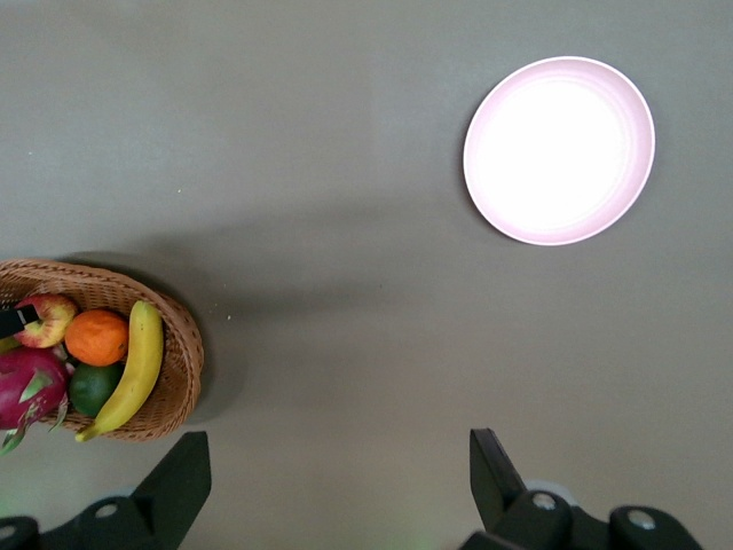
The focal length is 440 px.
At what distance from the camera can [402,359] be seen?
23.18 inches

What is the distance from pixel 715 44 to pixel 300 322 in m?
0.56

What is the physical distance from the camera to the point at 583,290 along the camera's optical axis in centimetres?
53.2

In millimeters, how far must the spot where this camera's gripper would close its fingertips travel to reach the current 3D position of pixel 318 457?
531

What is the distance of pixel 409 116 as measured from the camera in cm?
50.8

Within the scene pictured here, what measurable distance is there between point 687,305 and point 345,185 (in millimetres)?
431

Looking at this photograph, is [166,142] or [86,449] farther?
[86,449]

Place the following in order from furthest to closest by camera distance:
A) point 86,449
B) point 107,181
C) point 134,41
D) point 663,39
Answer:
point 86,449
point 107,181
point 134,41
point 663,39

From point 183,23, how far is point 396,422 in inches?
22.46

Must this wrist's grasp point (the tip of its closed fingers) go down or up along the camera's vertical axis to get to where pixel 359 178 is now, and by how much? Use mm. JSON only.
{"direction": "up", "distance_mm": 178}

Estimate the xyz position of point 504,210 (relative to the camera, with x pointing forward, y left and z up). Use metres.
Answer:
(0.511, -0.156, 0.077)

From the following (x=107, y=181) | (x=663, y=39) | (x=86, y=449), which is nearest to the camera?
(x=663, y=39)

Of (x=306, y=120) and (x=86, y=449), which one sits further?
(x=86, y=449)

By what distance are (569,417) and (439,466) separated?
0.19 m

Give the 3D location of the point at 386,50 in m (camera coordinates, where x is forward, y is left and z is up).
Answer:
(0.494, -0.019, 0.253)

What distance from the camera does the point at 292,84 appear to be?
1.696 ft

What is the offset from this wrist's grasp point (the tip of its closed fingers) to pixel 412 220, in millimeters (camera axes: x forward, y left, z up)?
(375, -64, 128)

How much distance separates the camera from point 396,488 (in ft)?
2.11

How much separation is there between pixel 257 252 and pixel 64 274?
9.38 inches

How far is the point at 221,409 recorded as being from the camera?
65.1 centimetres

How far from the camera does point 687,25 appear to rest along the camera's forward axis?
1.467 feet

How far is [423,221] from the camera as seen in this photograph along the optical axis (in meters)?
0.54

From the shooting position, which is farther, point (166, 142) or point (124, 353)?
point (124, 353)

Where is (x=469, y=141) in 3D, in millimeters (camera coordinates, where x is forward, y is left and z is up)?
(490, -110, 150)

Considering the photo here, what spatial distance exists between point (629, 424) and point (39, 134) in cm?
85.9

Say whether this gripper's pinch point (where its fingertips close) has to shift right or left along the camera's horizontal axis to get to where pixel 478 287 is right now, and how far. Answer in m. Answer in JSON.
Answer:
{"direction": "right", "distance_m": 0.145}

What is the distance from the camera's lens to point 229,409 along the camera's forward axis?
649 millimetres
